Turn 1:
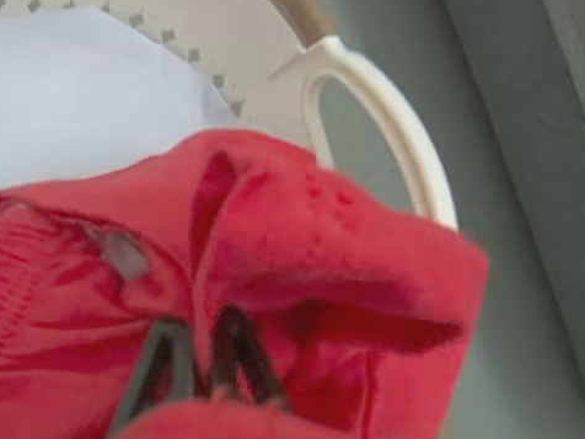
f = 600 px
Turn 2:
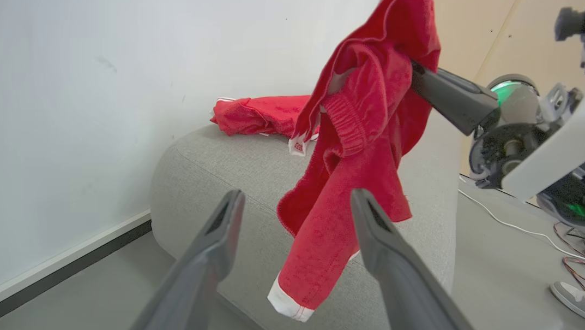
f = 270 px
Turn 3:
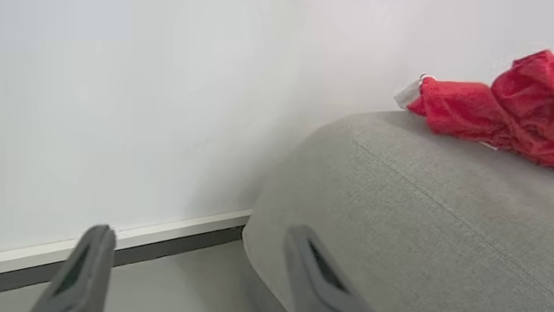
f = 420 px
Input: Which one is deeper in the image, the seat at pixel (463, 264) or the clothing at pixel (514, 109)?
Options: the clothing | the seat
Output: the clothing
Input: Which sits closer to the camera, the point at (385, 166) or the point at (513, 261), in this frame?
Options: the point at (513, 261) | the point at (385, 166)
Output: the point at (513, 261)
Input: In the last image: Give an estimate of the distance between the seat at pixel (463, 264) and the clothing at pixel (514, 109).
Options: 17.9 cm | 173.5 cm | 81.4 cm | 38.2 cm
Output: 17.9 cm
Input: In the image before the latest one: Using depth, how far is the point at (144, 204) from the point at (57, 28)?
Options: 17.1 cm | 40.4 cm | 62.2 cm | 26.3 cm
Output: 40.4 cm
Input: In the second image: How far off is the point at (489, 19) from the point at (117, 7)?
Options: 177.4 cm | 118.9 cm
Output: 118.9 cm
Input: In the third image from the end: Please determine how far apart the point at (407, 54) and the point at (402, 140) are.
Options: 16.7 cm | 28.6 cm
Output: 28.6 cm
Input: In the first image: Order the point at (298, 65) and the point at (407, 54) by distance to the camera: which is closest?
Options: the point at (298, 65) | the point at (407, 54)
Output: the point at (298, 65)
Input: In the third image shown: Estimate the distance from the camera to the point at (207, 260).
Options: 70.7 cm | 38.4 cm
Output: 70.7 cm
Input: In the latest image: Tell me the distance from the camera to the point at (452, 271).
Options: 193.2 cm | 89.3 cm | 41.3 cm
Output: 41.3 cm
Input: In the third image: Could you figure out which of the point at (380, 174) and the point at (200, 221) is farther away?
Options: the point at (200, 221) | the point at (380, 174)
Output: the point at (200, 221)
